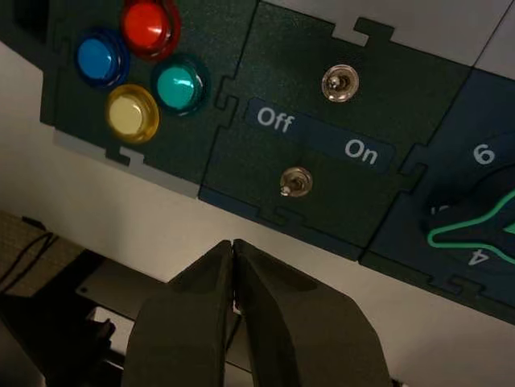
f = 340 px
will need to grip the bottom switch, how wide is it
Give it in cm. 1.7 centimeters.
